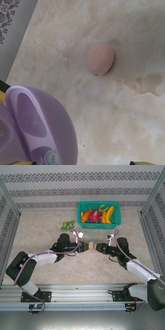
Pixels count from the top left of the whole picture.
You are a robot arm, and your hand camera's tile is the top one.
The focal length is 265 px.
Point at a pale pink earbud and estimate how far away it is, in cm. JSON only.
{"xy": [100, 58], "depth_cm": 37.1}
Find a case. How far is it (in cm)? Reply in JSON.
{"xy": [12, 136], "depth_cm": 10.7}
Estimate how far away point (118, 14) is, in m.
0.410
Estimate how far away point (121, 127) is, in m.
0.322
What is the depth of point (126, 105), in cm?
32.7
